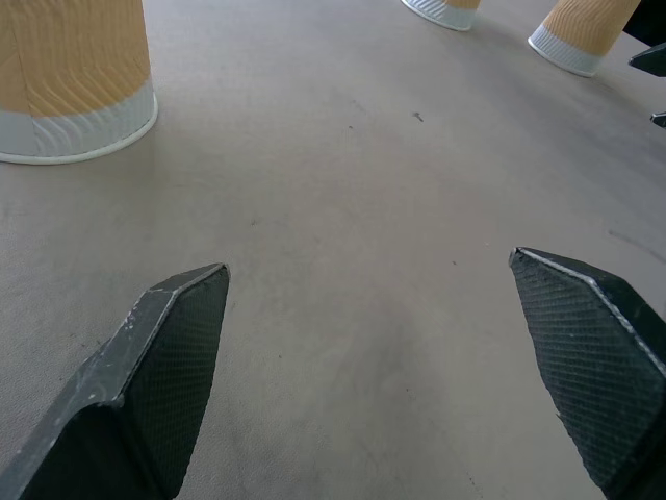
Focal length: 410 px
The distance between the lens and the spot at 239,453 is 10.0 centimetres.
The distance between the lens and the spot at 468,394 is 13.1 centimetres.
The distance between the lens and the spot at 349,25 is 30.3 centimetres.
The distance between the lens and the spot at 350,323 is 13.5 centimetres.
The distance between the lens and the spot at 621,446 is 6.2 centimetres.
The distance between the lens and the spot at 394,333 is 13.7 centimetres.
